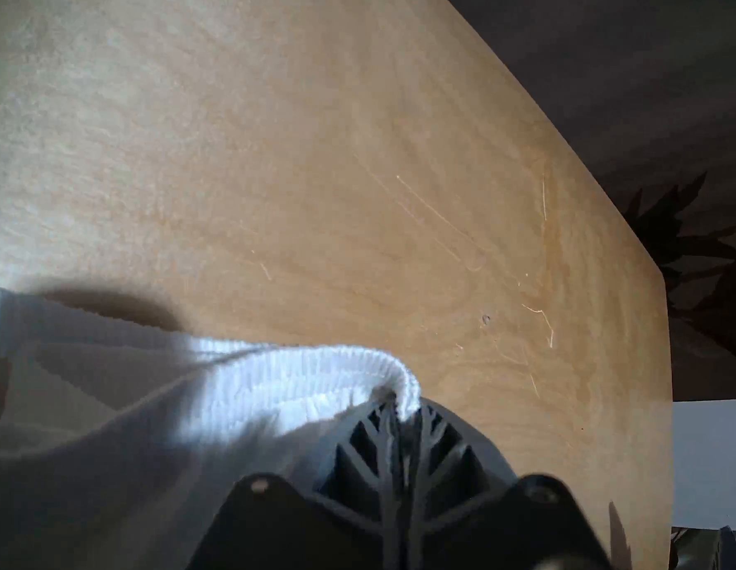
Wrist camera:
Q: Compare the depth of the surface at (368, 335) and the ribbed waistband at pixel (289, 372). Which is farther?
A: Probably the surface at (368, 335).
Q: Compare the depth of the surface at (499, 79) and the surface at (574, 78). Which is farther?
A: Probably the surface at (574, 78).
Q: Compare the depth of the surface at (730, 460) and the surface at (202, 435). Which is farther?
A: Probably the surface at (730, 460).
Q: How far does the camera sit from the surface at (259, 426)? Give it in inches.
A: I'd say 4.3 in.
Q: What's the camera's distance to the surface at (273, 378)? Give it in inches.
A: Maybe 4.6 in.
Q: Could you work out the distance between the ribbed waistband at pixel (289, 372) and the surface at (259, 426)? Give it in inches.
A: Close to 0.7 in.
